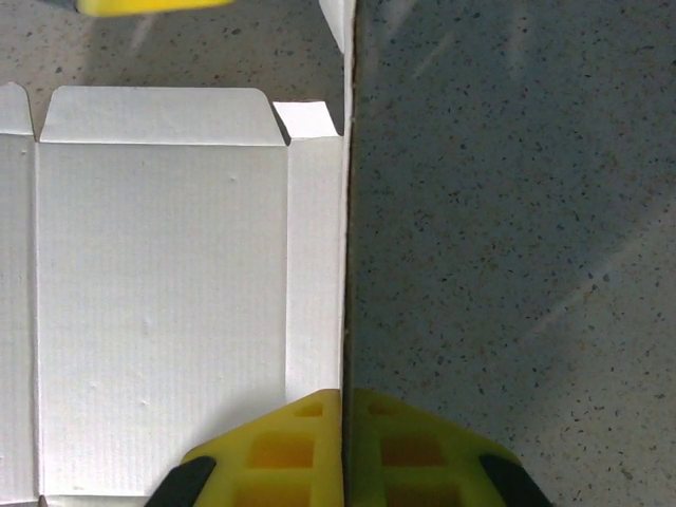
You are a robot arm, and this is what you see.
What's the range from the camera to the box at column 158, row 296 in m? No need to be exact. 0.22 m.
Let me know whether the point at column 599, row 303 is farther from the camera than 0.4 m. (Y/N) N
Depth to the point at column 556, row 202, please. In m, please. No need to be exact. That's 0.24 m.
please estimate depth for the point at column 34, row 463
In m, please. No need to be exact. The camera is 0.22 m from the point at column 34, row 463.
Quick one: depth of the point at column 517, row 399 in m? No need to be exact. Its depth is about 0.23 m.
